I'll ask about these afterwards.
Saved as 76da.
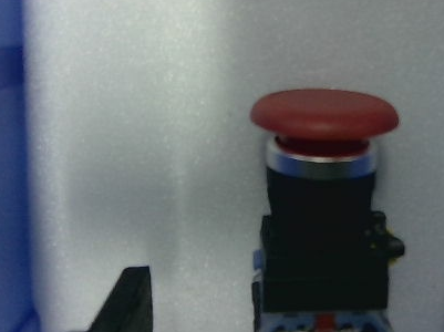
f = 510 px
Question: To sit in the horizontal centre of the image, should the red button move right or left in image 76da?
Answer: left

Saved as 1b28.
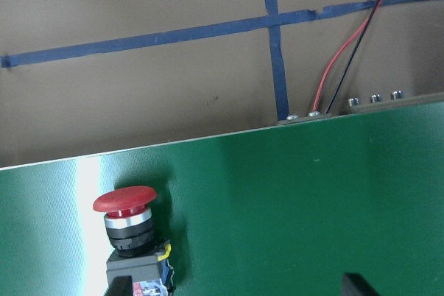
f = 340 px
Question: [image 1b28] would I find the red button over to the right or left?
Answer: left

